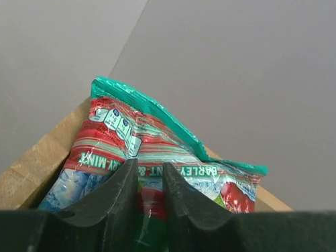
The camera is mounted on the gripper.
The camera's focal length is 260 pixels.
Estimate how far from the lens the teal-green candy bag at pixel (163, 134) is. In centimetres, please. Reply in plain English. The teal-green candy bag at pixel (163, 134) is at a depth of 15.3 cm.
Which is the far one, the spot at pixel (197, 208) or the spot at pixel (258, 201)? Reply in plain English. Comparing the spot at pixel (197, 208) with the spot at pixel (258, 201), the object at greater depth is the spot at pixel (258, 201).
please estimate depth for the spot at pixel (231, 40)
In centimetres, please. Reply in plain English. From the viewpoint of this photo, the spot at pixel (231, 40) is 35.5 cm away.
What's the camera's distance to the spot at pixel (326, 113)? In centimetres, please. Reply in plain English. From the look of it, the spot at pixel (326, 113) is 33.0 cm from the camera.
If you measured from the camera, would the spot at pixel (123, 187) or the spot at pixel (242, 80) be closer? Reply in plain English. Between the spot at pixel (242, 80) and the spot at pixel (123, 187), the nearer to the camera turns out to be the spot at pixel (123, 187).
